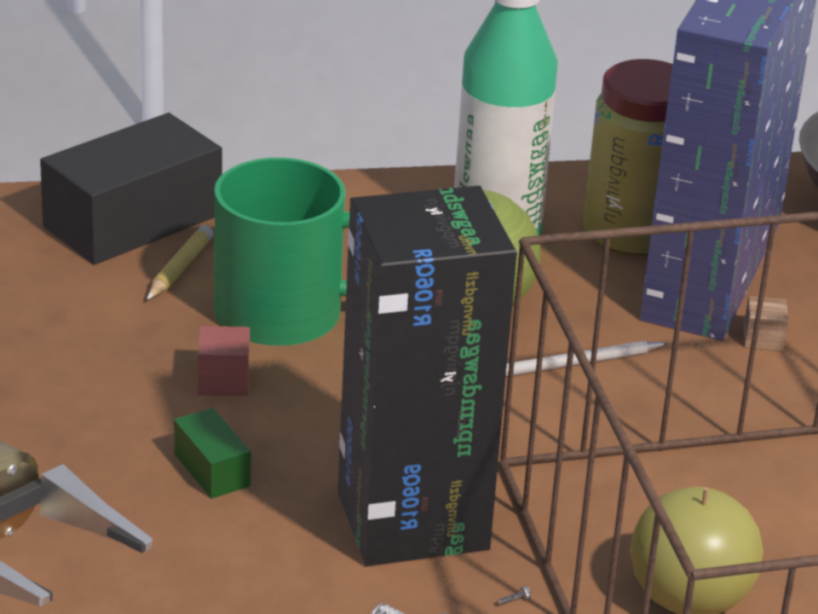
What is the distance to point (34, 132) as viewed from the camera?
3.123m

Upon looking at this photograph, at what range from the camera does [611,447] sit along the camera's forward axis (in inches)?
53.12

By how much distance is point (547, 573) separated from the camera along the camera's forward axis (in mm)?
1256

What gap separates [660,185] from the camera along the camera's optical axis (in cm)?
141.2

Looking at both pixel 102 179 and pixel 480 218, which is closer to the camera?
pixel 480 218

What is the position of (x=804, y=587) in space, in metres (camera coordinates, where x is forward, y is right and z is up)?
(1.263, 0.214, -0.152)

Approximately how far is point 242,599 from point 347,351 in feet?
0.465

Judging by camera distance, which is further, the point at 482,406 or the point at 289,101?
the point at 289,101

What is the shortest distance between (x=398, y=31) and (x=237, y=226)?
2062 mm

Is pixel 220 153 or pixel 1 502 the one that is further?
pixel 220 153

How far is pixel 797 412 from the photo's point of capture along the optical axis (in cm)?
139.6

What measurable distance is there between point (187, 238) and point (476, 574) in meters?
0.371

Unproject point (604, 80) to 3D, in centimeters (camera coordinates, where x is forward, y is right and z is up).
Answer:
(148.8, 12.4, 14.4)

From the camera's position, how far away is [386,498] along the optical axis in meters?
1.235

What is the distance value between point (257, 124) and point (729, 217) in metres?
1.821

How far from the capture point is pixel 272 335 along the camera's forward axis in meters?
1.422

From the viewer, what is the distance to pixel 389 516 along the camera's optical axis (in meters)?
1.243

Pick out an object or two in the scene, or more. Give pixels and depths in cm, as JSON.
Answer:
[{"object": "box", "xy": [129, 187], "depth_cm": 147.9}, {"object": "jar", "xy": [627, 151], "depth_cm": 148.4}]
